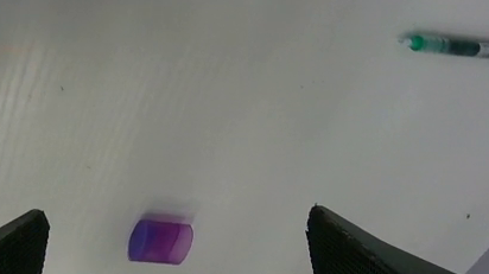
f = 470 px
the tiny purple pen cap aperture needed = 35 mm
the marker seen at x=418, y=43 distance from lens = 258 mm
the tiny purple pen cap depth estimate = 258 mm
